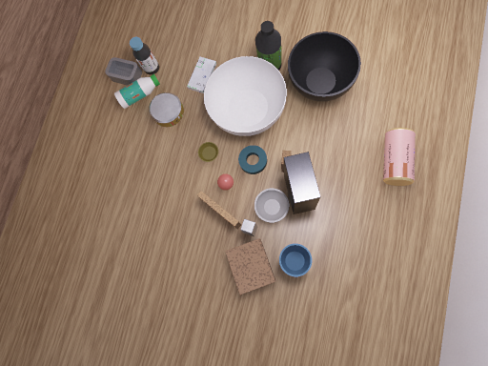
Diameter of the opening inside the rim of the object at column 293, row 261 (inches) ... 2.5
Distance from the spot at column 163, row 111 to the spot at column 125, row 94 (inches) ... 4.4
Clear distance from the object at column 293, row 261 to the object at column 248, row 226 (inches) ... 2.9
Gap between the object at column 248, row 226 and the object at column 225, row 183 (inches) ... 3.6
